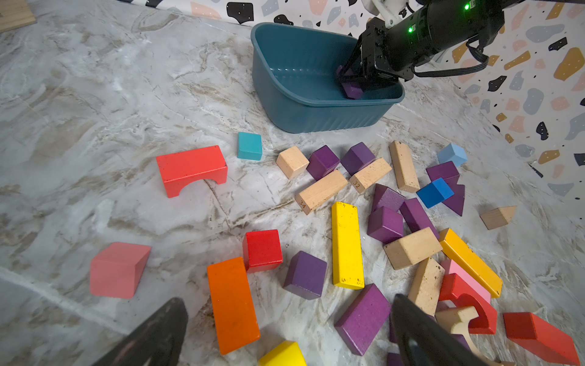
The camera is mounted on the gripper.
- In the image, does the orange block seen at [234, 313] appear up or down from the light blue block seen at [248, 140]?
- Down
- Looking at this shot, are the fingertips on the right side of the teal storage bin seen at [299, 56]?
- No
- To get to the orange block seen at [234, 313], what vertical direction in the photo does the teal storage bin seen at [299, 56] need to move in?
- Down
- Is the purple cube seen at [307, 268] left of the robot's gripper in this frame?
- No
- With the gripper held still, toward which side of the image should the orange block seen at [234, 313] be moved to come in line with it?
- Right
